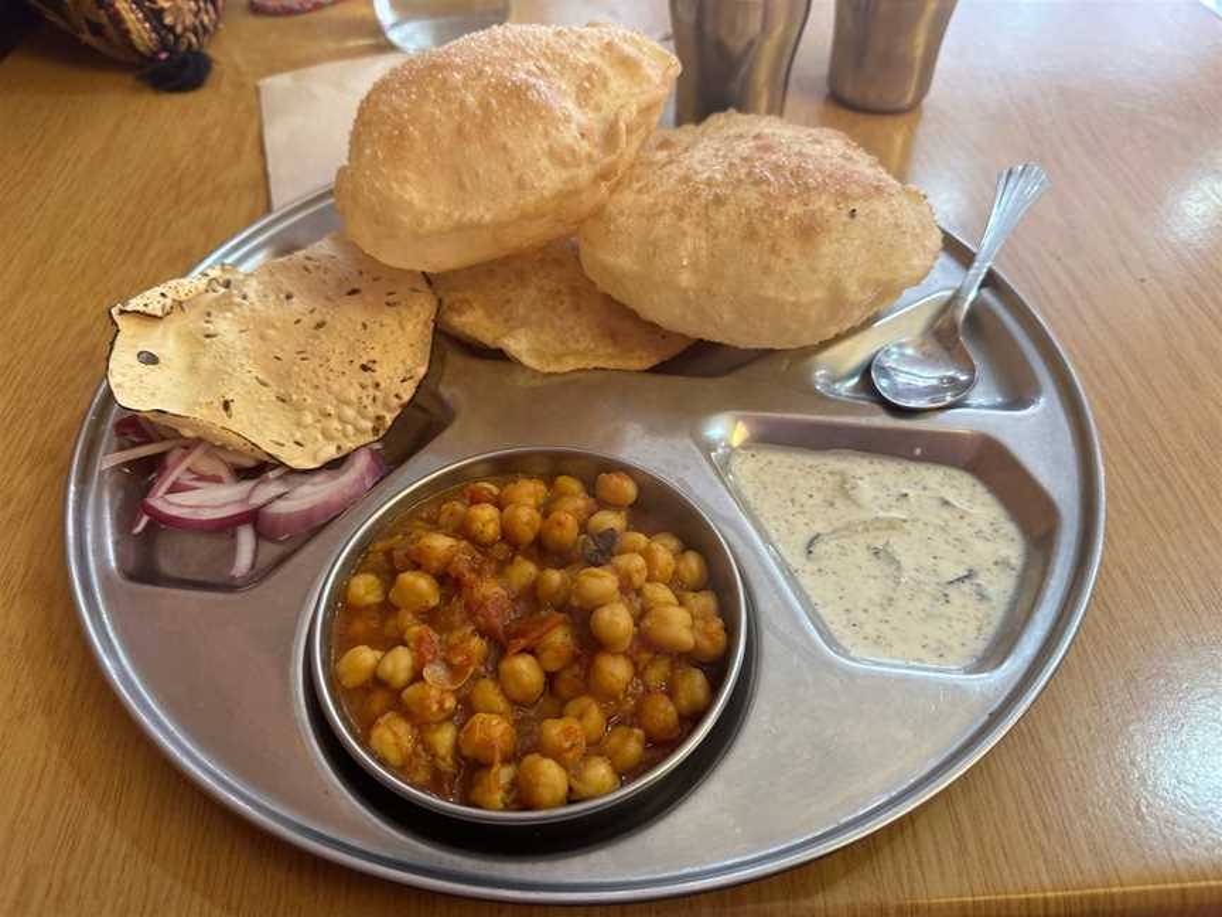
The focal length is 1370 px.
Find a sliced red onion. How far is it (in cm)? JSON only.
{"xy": [228, 494], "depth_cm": 45.6}
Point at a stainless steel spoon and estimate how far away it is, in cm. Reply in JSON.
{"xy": [944, 338], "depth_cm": 50.5}
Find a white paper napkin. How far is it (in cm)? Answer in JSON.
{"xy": [313, 122], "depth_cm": 64.1}
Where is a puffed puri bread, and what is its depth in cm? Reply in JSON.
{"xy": [757, 234], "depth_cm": 45.9}
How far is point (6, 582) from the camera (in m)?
0.447
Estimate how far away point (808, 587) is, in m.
0.438
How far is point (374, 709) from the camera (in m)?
0.411
